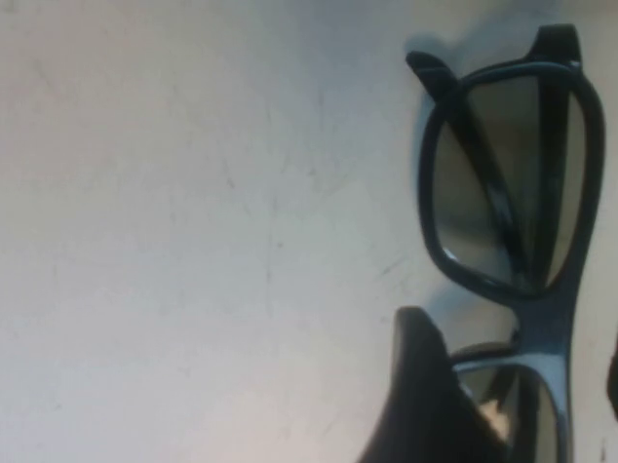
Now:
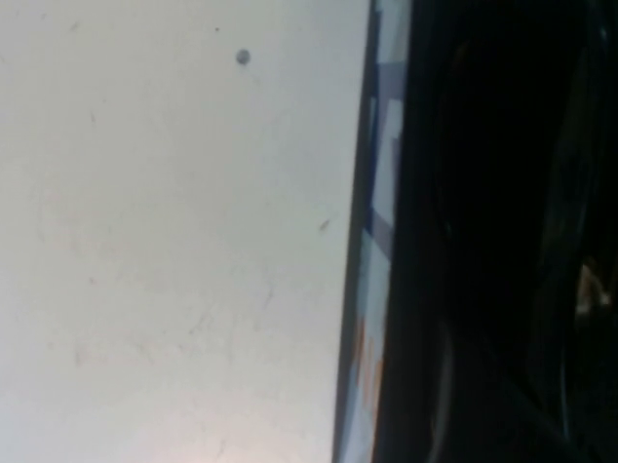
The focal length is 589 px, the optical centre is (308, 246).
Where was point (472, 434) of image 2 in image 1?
on the gripper
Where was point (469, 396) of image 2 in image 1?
on the gripper
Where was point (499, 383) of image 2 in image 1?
on the gripper
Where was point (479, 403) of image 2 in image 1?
on the gripper
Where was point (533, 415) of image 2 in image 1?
on the gripper
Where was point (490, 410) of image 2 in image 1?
on the gripper
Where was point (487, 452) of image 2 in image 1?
on the gripper
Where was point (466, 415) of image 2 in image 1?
on the gripper
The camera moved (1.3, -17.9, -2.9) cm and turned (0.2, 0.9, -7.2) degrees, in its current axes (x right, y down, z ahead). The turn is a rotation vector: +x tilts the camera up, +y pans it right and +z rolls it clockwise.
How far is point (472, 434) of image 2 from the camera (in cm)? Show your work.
Match in image 1: it moves with the camera, so can't triangulate
Depth by eye ≈ 6.3 cm
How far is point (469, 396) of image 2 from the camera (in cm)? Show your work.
Match in image 1: it moves with the camera, so can't triangulate
Depth by eye ≈ 7.5 cm
